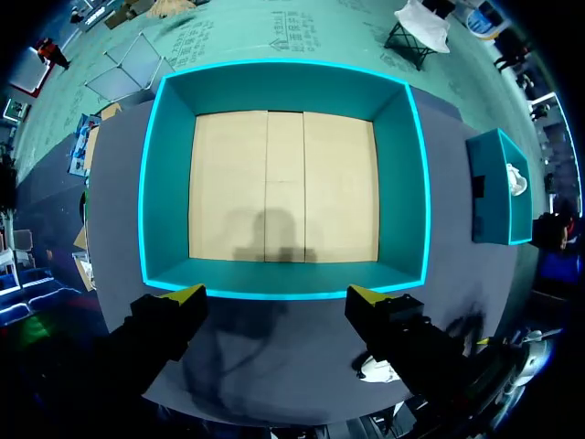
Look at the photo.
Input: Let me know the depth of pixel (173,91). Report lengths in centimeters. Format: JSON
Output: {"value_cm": 21.6}
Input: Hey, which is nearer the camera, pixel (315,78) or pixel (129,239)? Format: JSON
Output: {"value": "pixel (315,78)"}
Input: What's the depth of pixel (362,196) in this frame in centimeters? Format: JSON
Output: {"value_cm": 33.6}
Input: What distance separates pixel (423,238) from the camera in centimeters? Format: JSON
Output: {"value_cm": 20.7}
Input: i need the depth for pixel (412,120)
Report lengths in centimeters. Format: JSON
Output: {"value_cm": 20.6}
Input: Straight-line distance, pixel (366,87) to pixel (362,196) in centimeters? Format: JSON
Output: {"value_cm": 19.4}
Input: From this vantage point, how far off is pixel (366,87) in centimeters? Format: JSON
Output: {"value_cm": 22.9}
